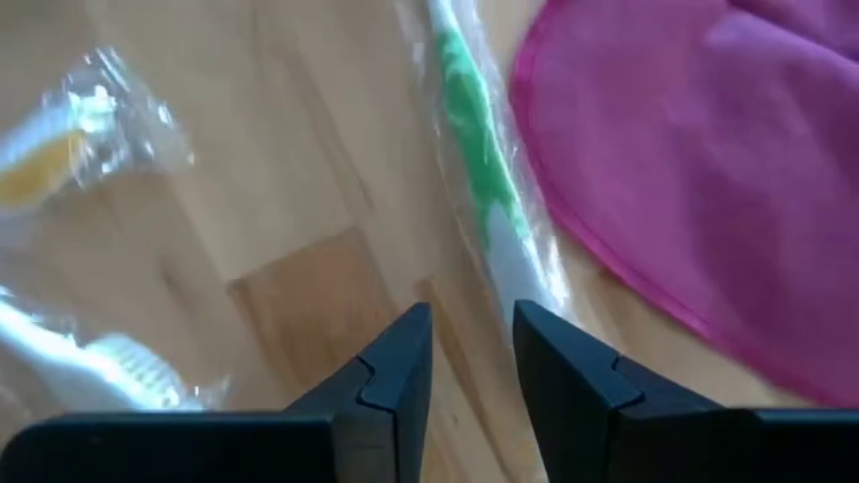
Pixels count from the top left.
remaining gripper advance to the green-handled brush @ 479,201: 0.9 inches.
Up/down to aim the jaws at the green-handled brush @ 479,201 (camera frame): Up.
